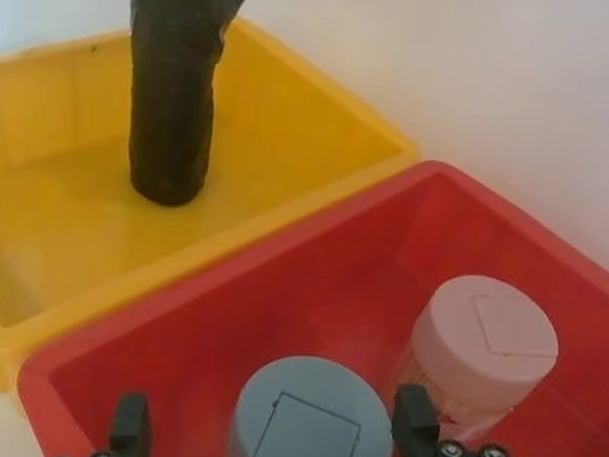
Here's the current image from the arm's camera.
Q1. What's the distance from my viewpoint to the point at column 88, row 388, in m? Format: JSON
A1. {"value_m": 0.207}

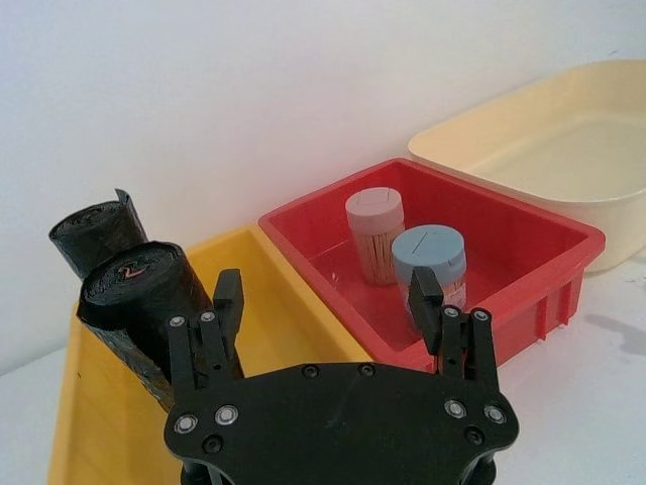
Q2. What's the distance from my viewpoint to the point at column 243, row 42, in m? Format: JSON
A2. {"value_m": 0.400}

